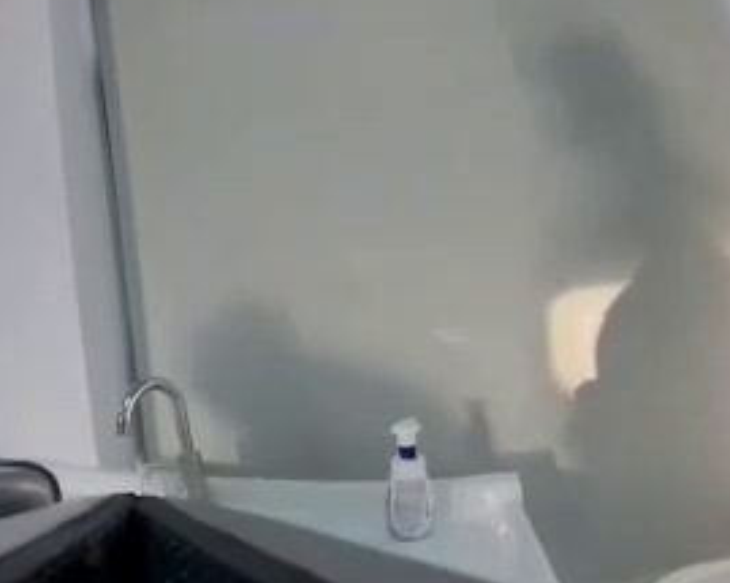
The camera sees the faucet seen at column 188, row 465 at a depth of 559 millimeters.
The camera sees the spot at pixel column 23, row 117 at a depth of 701 millimeters.
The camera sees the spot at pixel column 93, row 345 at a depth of 699 millimeters.
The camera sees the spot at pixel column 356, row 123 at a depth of 803 millimeters.
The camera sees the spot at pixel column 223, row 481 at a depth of 639 millimeters.
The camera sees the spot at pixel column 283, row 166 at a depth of 805 millimeters.
